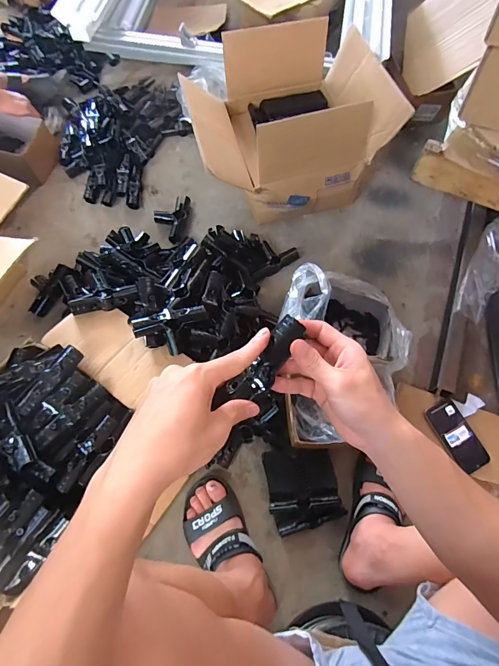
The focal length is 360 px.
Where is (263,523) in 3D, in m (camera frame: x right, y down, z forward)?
(0.027, 0.361, 0.679)

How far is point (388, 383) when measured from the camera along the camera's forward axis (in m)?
0.703

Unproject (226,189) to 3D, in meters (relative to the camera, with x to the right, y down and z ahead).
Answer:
(-0.063, -0.400, 1.001)

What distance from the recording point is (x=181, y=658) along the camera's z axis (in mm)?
293

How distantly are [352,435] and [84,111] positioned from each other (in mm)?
1163

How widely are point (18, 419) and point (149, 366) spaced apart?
0.722 feet

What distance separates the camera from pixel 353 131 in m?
0.819

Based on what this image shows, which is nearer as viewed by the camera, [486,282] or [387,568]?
[387,568]

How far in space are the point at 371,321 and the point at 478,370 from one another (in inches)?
10.43

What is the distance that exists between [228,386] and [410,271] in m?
0.744

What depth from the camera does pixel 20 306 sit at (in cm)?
89.9

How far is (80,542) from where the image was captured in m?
0.232

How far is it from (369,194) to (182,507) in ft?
3.083

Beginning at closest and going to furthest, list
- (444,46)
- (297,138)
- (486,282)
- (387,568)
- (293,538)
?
(387,568) < (293,538) < (297,138) < (486,282) < (444,46)

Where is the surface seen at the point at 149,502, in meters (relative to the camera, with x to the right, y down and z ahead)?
(-0.069, 0.116, 0.246)

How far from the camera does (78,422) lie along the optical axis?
0.594m

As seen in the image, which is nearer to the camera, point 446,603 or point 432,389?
point 446,603

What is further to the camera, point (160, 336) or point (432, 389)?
point (432, 389)

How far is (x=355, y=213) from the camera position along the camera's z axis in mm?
1000

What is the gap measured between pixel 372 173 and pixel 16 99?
101.0cm

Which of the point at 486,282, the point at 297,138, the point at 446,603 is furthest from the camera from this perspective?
the point at 486,282

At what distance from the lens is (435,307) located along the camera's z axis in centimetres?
88.4

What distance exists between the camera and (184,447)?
10.64 inches
